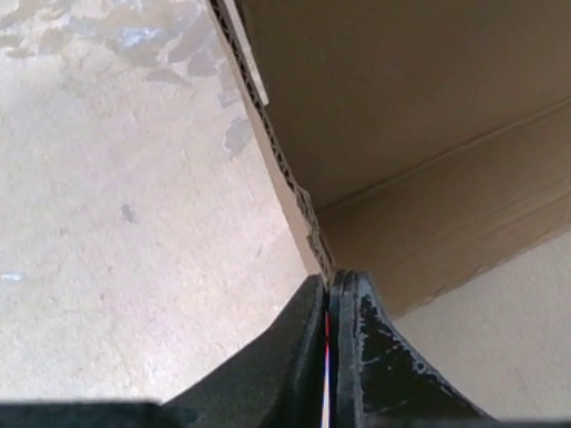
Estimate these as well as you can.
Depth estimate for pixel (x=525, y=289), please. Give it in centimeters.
25.8 centimeters.
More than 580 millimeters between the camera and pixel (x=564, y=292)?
No.
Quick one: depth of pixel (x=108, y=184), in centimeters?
Roughly 31.3 centimeters.
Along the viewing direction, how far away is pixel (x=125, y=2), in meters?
Roughly 0.371 meters.
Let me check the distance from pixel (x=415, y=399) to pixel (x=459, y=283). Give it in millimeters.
I get 189 millimeters.
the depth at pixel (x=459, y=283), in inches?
I'd estimate 10.4 inches.
